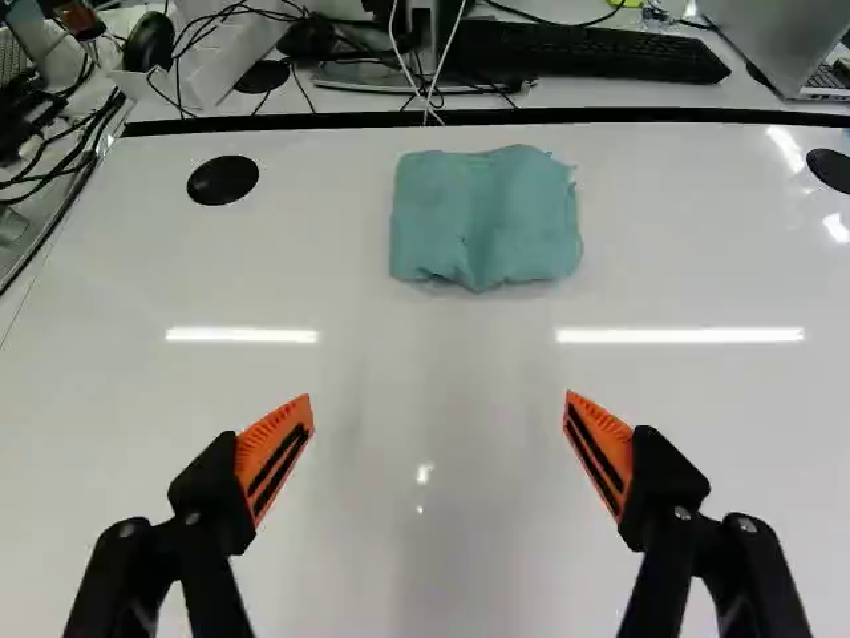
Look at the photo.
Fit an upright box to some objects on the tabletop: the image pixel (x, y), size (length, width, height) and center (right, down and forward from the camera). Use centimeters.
- teal folded cloth: [474, 221], [20.5, 18.4, 3.1], [6.8, -11.7, 35.9] cm

